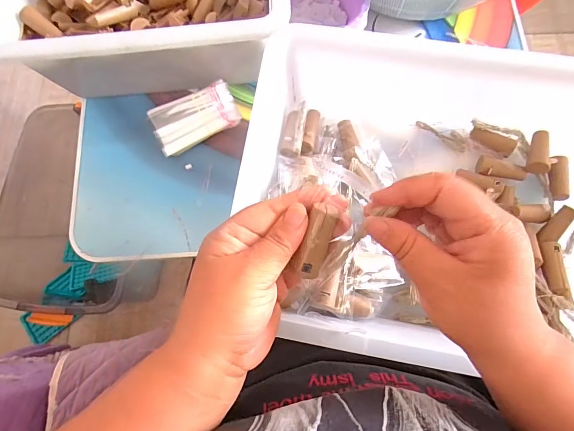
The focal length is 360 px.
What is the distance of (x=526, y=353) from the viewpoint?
18.8 cm

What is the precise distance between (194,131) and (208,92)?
0.05 m

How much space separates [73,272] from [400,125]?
0.82 metres

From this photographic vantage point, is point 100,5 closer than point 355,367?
No

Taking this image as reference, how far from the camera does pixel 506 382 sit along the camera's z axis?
0.651 feet

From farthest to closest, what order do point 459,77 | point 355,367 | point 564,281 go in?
point 459,77, point 564,281, point 355,367

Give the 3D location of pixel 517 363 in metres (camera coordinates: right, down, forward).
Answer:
(0.123, 0.079, 0.191)

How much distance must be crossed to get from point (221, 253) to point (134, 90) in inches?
14.46

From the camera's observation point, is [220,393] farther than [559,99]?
No

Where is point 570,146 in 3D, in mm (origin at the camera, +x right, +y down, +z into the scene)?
(308, -75, 388)

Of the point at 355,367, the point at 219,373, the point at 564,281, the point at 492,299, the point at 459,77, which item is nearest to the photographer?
the point at 492,299

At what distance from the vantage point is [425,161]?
0.42m

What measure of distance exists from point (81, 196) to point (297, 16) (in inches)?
13.88

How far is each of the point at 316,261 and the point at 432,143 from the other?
10.80 inches

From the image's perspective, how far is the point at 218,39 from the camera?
1.175 feet

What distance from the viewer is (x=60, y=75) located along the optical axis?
0.44 m

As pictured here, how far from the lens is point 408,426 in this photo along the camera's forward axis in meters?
0.20

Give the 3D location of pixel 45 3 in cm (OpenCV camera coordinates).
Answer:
(-28.3, -24.8, 41.7)

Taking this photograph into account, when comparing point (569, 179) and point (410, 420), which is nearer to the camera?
point (410, 420)

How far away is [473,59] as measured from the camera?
0.45 meters

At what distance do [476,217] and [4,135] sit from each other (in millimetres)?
1330

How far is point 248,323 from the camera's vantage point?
0.20 metres

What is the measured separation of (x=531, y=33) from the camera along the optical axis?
1.09m
